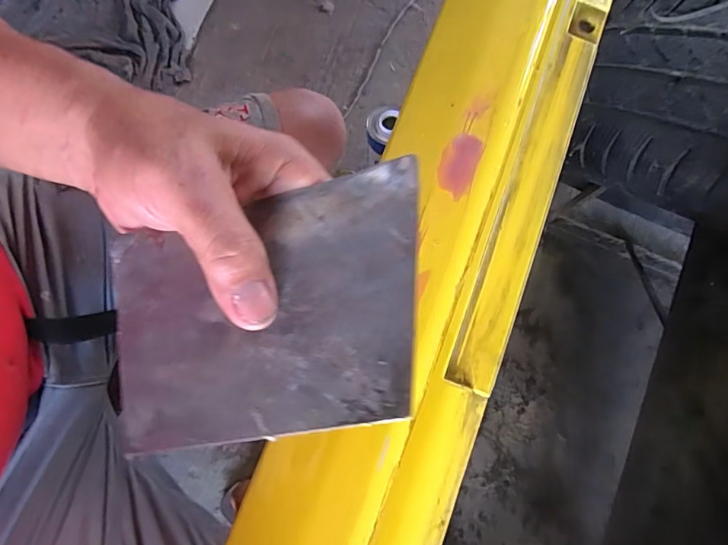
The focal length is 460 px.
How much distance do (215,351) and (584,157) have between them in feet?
1.481

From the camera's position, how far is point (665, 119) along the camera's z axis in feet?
1.400

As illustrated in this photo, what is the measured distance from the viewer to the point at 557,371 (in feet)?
2.976

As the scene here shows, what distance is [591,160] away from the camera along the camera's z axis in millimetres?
485

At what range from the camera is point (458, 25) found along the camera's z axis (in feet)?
1.009

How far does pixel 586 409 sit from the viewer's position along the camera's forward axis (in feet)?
2.904

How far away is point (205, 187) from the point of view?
16.8 cm

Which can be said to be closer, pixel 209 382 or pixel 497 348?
pixel 209 382

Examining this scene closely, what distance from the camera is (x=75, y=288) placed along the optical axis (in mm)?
410

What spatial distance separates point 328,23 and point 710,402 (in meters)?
1.090

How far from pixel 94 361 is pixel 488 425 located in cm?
68.4

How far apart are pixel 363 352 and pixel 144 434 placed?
0.093 meters

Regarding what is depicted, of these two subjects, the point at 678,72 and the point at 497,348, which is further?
the point at 678,72

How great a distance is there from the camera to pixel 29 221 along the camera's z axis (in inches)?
16.25

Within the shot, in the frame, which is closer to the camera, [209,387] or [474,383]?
[209,387]

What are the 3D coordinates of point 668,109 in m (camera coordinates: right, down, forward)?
(0.280, -0.149, 0.426)

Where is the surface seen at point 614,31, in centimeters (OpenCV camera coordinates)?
(26.2, -25.2, 48.6)

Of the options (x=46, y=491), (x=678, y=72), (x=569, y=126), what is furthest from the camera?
(x=678, y=72)

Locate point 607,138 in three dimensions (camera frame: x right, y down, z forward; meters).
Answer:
(0.244, -0.134, 0.466)

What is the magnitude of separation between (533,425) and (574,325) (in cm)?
22.2

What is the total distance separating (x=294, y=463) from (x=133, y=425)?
3.52 inches

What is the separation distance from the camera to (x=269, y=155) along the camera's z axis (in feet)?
0.628

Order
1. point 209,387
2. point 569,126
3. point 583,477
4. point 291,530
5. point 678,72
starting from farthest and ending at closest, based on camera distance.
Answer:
1. point 583,477
2. point 678,72
3. point 569,126
4. point 291,530
5. point 209,387
